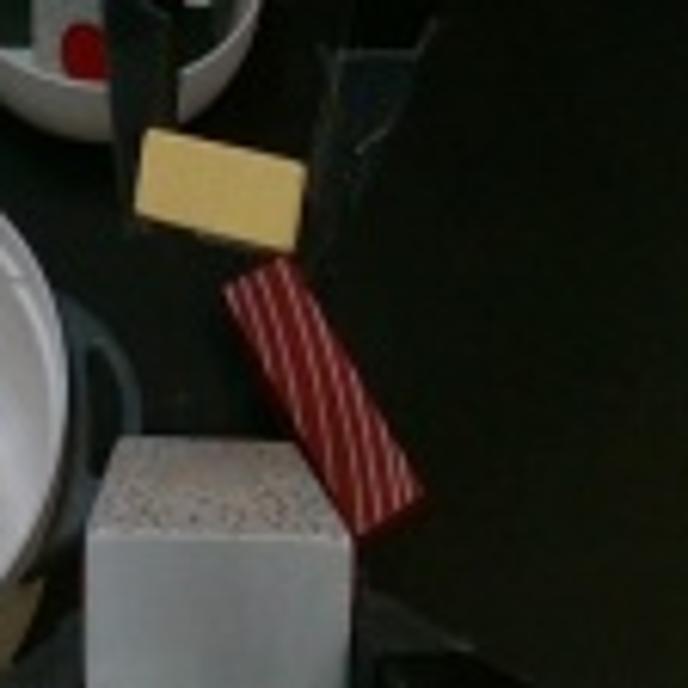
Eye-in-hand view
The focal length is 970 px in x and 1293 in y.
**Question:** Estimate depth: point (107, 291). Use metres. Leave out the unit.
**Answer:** 0.315

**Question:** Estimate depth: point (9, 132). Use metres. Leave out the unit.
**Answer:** 0.336

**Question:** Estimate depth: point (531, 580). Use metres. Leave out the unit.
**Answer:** 0.302

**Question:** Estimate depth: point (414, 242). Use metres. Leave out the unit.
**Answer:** 0.355

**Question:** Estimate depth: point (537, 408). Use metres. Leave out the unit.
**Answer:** 0.333

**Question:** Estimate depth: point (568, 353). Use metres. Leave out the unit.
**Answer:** 0.347

